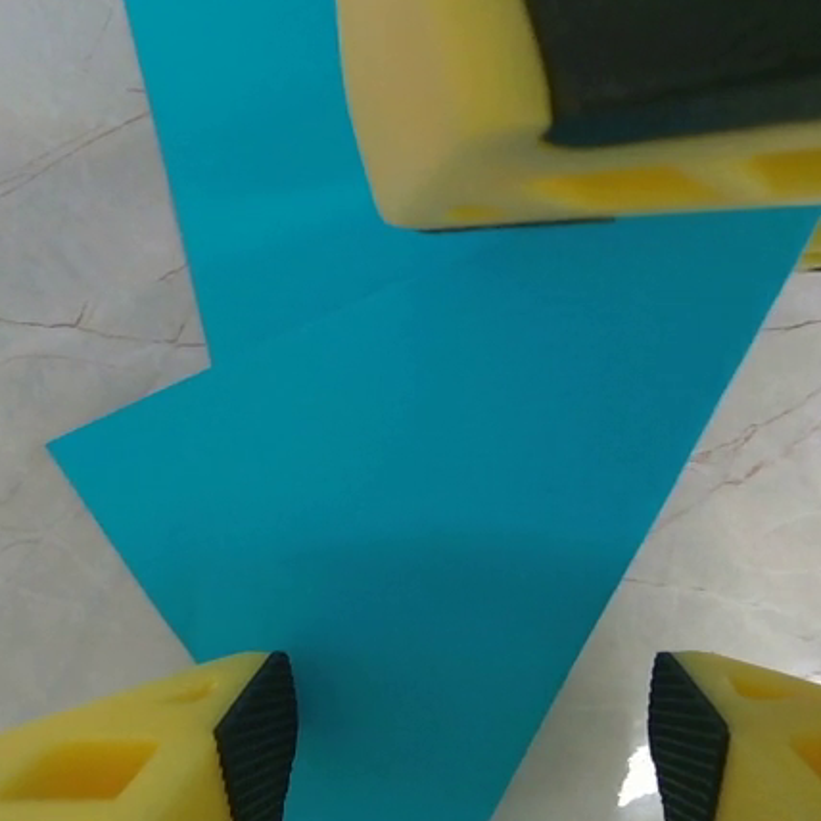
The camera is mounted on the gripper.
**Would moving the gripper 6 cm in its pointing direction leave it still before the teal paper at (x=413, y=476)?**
Nope.

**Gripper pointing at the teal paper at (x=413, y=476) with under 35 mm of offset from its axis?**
Yep.

